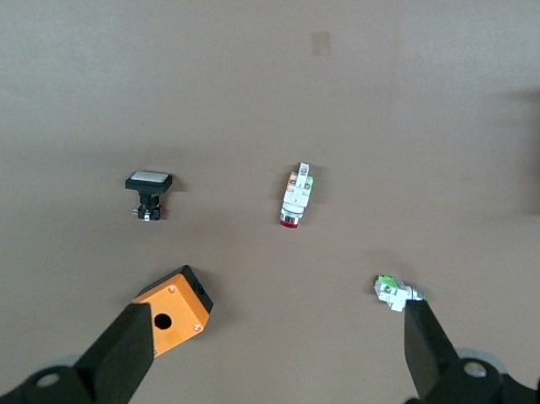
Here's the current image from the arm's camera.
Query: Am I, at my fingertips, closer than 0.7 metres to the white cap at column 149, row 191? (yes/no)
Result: Yes
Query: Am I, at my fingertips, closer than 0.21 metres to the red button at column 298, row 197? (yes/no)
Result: No
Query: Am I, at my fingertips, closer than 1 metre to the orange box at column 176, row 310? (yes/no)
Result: Yes
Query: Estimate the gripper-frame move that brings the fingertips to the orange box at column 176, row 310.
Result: 0.152 metres to the left / 0.166 metres down / 0.344 metres forward
